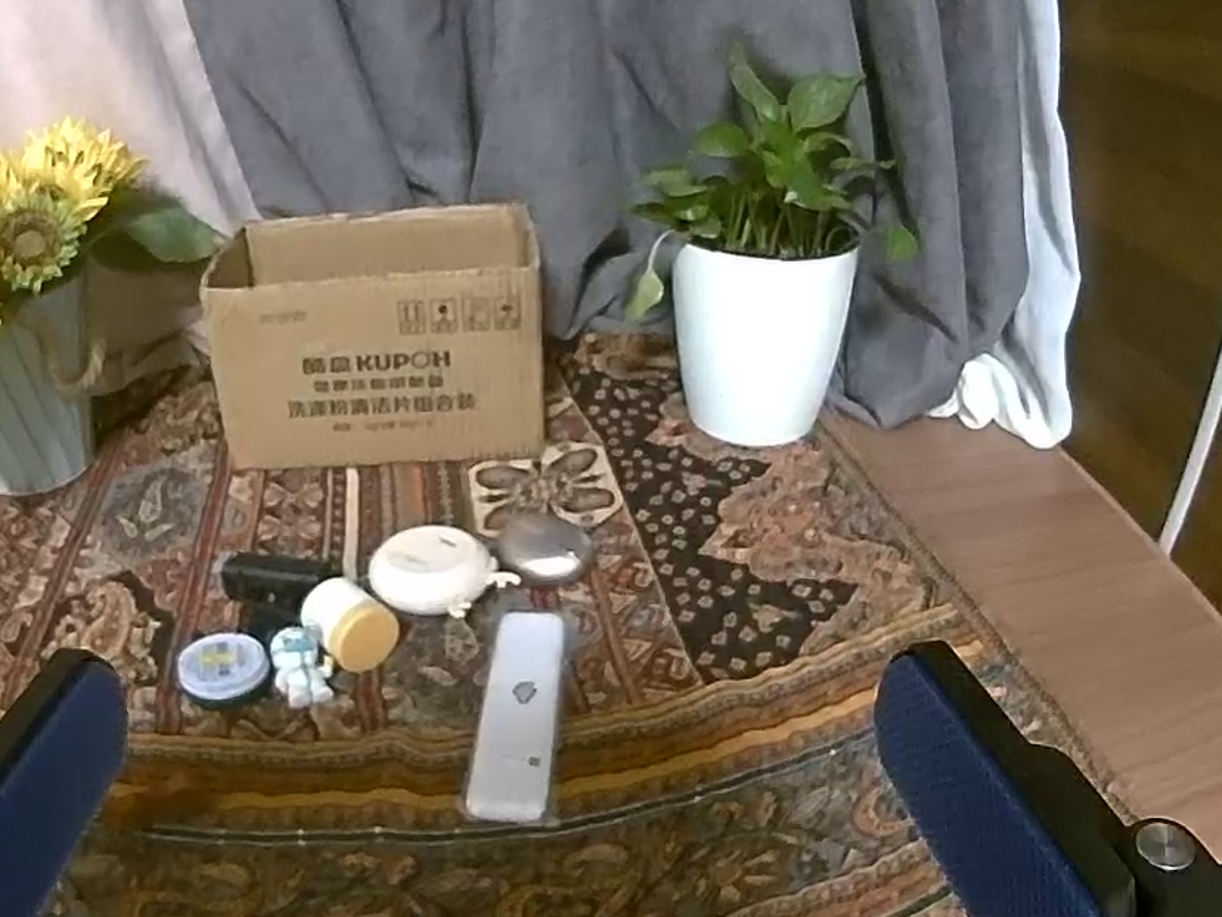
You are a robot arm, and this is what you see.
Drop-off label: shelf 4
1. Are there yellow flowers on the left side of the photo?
Yes, there are yellow flowers on the left side.
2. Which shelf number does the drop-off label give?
The drop-off label gives shelf 4.
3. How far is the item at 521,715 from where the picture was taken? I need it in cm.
42.7
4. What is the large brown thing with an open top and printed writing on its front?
A cardboard box
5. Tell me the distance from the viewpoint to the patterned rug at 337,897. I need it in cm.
34.4
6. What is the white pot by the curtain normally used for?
Holding a plant
